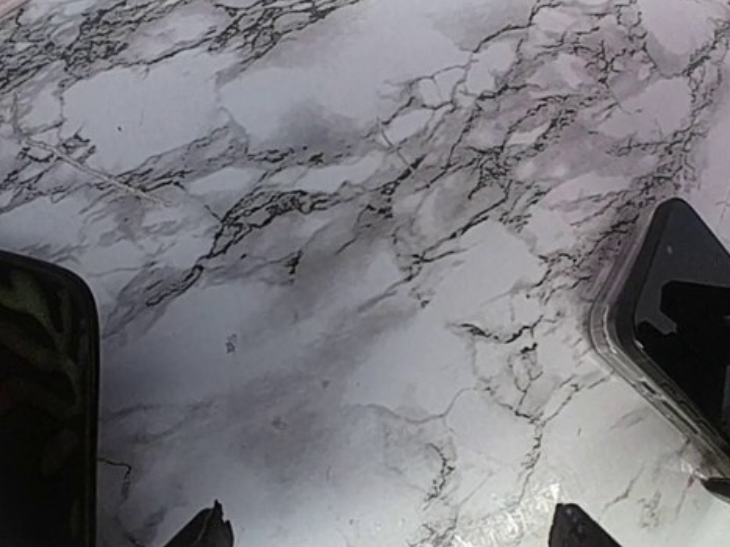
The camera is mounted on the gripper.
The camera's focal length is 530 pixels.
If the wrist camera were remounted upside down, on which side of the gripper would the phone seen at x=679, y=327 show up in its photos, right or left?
left
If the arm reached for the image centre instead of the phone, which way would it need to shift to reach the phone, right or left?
right
